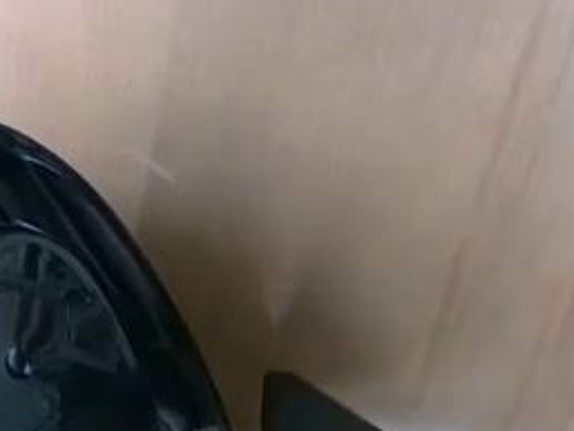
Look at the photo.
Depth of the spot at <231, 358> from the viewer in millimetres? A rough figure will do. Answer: 117 mm
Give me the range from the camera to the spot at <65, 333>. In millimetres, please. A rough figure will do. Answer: 97 mm
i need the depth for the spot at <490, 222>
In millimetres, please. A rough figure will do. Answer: 106 mm
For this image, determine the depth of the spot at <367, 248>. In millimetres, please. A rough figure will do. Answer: 109 mm
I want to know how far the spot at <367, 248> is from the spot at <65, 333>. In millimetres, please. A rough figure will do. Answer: 45 mm
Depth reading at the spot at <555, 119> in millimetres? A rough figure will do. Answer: 102 mm
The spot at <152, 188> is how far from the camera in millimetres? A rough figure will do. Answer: 113 mm
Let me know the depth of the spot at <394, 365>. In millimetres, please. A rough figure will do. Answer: 112 mm
